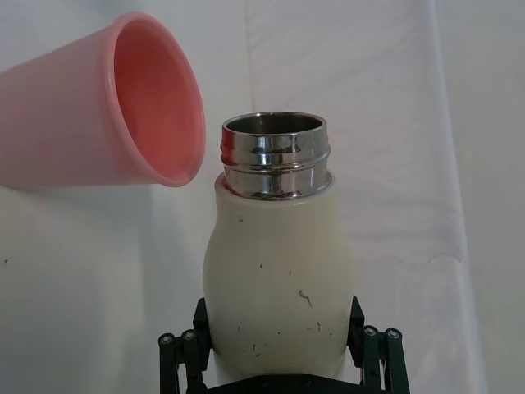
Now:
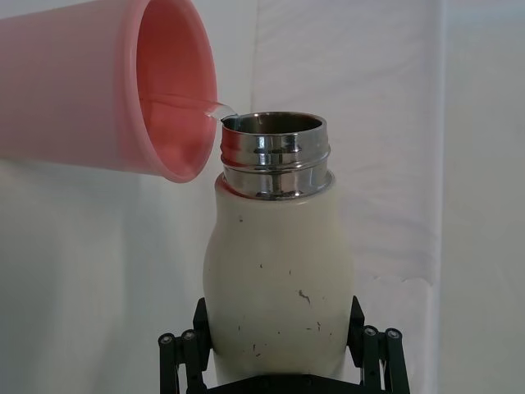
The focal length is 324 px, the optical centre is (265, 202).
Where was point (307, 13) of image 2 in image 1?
[295, 11]
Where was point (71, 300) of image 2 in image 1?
[100, 310]
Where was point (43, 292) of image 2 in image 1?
[73, 305]
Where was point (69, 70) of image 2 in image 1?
[61, 102]
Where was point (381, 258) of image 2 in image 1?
[403, 240]
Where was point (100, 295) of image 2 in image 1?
[127, 304]
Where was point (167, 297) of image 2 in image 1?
[193, 302]
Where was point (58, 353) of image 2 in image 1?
[95, 359]
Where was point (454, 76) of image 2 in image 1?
[454, 47]
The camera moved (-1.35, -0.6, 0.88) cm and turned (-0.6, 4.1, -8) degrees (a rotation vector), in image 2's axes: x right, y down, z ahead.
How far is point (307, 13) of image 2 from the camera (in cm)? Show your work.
Same point in image 1: (295, 11)
Lens distortion: small
Corrected for the turn = (295, 11) rotated by (0.6, -4.1, 8) degrees = (298, 12)
Disparity in x = 298 - 307 = -9 px, too small to triangulate
Estimated depth ≈ 52.7 cm
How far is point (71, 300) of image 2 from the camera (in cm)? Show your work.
Same point in image 1: (100, 310)
Lens distortion: small
Corrected for the turn = (100, 310) rotated by (0.6, -4.1, 8) degrees = (56, 284)
Disparity in y = 284 - 300 = -16 px
Pixels from centre = 284 - 202 = 82 px
Depth = (focal length × move down - pixels from centre × move ahead) / disparity = (324 × (-0.6) - 82 × 0.88) / (-16) = (-194.4 - 72.16) / (-16) = -266.56 / (-16) = 16.7 cm
